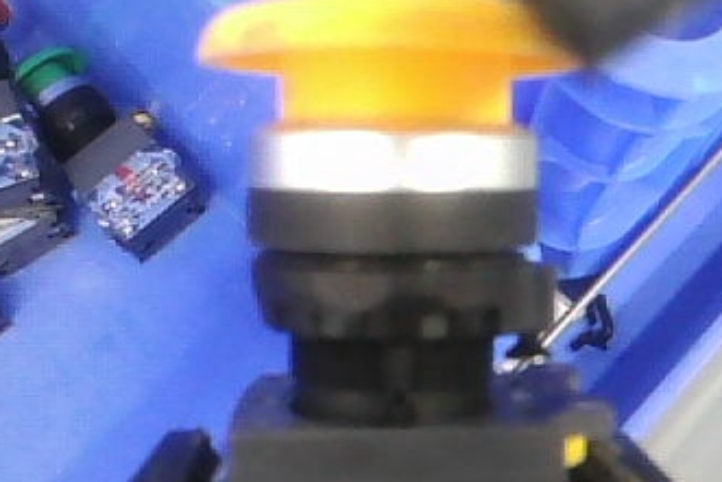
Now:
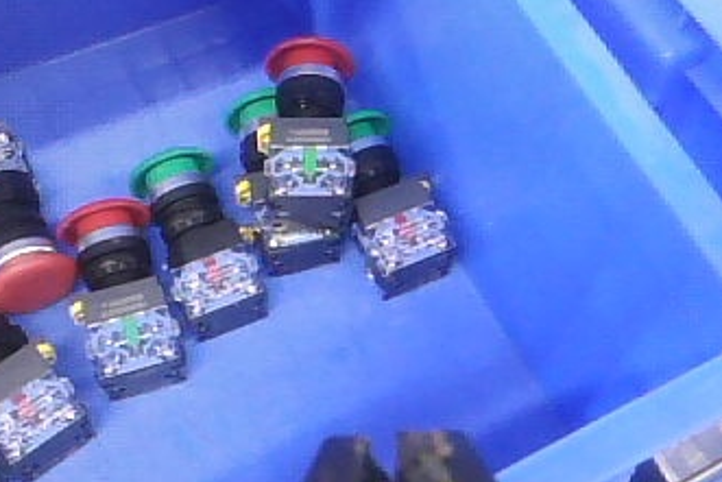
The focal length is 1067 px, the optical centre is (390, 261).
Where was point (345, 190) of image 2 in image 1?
[35, 168]
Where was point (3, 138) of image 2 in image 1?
out of view
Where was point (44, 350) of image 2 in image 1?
out of view
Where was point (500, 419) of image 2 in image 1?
hidden
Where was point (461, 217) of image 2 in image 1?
[196, 143]
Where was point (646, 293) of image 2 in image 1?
hidden
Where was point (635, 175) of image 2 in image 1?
hidden
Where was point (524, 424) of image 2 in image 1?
hidden
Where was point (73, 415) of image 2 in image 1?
out of view
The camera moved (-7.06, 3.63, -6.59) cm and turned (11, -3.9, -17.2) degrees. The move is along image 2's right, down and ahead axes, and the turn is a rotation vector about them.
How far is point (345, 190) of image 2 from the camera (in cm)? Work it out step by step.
In image 1: (35, 168)
Lens distortion: small
Corrected for the turn = (35, 168) rotated by (-11, 3.9, 17.2) degrees = (127, 282)
Disparity in x = 127 - 345 = -218 px
Pixels from centre = 127 - 390 = -263 px
Depth = (focal length · move right - pixels from centre · move ahead) / disparity = (1067 · (-7.06) - (-263) · (-6.59)) / (-218) = (-7533.02 - 1733.17) / (-218) = -9266.19 / (-218) = 42.5 cm
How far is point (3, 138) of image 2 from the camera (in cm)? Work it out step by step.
In image 1: out of view, so can't triangulate
Estimated depth ≈ 45.7 cm
